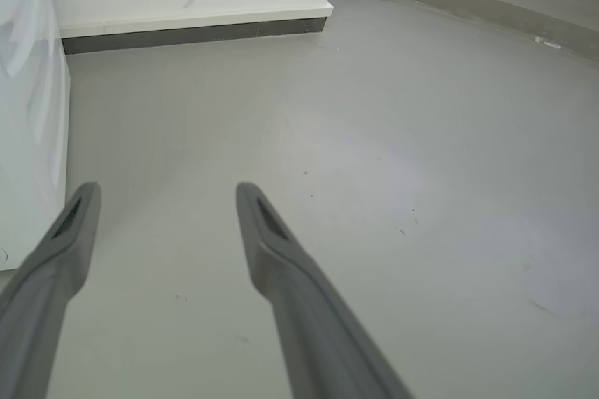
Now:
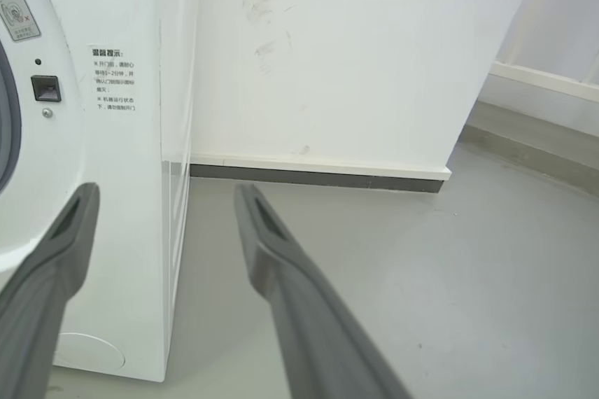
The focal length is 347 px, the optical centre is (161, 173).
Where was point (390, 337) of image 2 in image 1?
[279, 172]
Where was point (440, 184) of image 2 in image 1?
[323, 21]
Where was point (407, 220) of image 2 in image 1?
[294, 63]
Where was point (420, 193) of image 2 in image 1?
[306, 34]
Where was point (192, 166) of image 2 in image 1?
[66, 40]
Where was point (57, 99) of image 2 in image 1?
out of view
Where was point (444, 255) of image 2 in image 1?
[326, 90]
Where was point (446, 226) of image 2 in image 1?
[328, 62]
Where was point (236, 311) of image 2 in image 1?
[132, 180]
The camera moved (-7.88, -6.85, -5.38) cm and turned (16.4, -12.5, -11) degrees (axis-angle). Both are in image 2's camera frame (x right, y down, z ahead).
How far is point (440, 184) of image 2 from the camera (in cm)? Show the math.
In image 1: (323, 21)
Lens distortion: too large to triangulate
Depth ≈ 90.0 cm
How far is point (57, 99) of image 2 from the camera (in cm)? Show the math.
In image 1: out of view, so can't triangulate
Depth ≈ 29.5 cm
